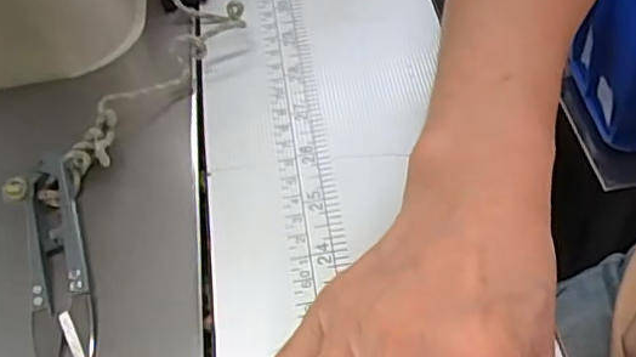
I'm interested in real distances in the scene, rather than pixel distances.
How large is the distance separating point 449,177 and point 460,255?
36mm

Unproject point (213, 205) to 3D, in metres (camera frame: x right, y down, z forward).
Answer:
(-0.044, 0.011, 0.287)

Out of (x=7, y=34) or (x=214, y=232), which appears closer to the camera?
(x=214, y=232)

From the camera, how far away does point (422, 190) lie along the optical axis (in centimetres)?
23.4

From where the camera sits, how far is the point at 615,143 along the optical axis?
584 mm

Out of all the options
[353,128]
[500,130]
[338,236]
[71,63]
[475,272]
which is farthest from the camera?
[71,63]

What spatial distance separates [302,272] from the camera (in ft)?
0.860

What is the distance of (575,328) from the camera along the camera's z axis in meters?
0.415

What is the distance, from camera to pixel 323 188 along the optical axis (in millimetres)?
285

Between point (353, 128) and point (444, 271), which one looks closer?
point (444, 271)

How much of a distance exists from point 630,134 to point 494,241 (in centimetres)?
43.0

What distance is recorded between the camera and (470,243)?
0.206 meters

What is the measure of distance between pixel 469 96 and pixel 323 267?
0.084 metres

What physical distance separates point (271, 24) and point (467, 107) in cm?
14.1

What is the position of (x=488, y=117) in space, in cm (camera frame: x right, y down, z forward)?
(6.1, -2.2, 24.1)

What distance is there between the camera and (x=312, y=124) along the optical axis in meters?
0.307

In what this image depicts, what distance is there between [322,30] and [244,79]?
4.7 cm

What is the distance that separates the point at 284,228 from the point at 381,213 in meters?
0.039

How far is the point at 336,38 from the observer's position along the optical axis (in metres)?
0.340

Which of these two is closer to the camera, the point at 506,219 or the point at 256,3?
the point at 506,219

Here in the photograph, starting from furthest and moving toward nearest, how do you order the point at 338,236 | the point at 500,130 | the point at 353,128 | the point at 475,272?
the point at 353,128 → the point at 338,236 → the point at 500,130 → the point at 475,272

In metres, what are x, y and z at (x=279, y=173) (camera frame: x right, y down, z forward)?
(-0.016, -0.002, 0.292)

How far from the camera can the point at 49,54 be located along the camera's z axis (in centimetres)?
33.3
